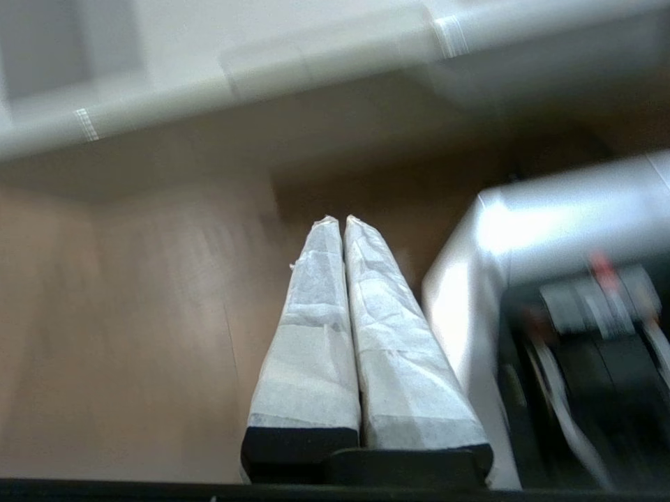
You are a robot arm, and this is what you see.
- Let me know how far beyond the spot at (x=389, y=47) the wooden floor at (x=63, y=335) sits along the viewing direction.
A. 46 inches
B. 33 inches
C. 23 inches
- C.
- Guess how far the spot at (x=20, y=316) is from the lens.
A. 141 inches
B. 34 inches
C. 69 inches
D. 16 inches
- B.
- What depth does the camera see the spot at (x=188, y=337) at?
A. 33 inches
B. 17 inches
- A.
- If I'm looking through this camera, how far away is the spot at (x=241, y=255)?
A. 72 inches
B. 156 inches
C. 338 inches
D. 33 inches
- D.
- distance from the spot at (x=241, y=255) to the wooden floor at (x=63, y=335)?
A. 11 inches
B. 22 inches
C. 15 inches
- C.
- Which object has the greater depth, the spot at (x=643, y=272) or the spot at (x=20, y=406)?
A. the spot at (x=643, y=272)
B. the spot at (x=20, y=406)
- B.
